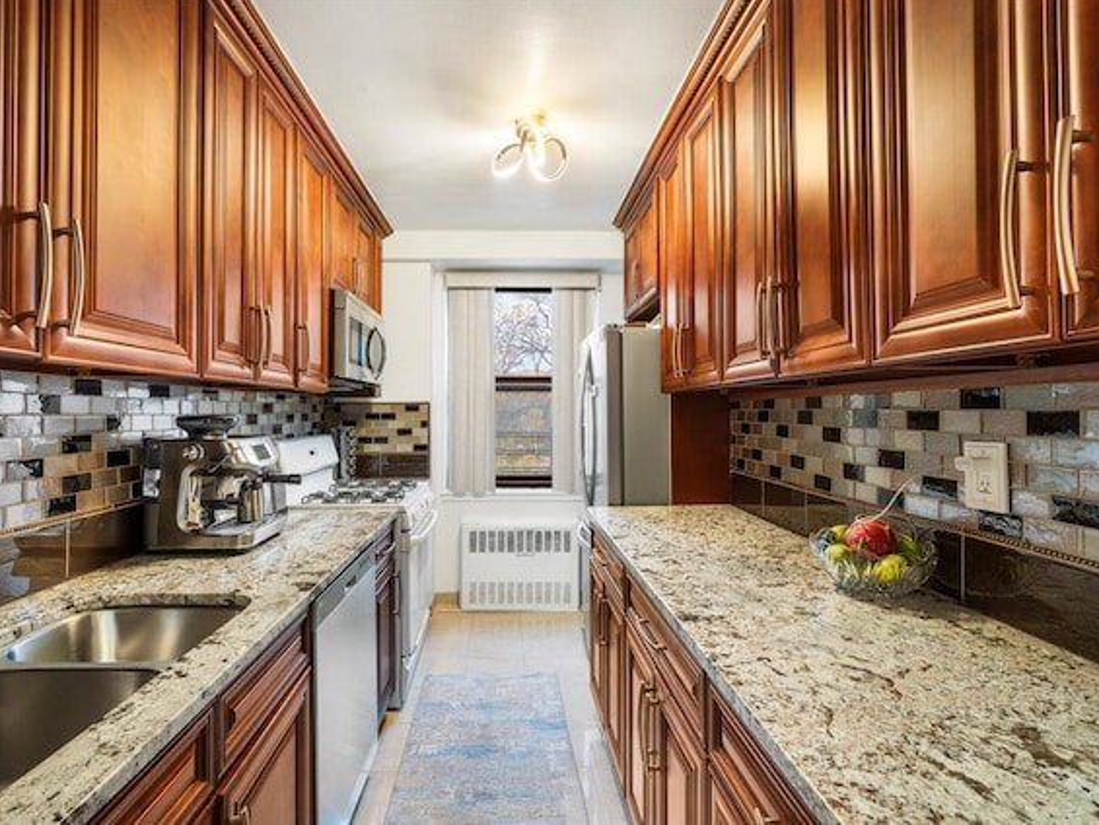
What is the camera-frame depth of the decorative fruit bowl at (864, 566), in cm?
122.4
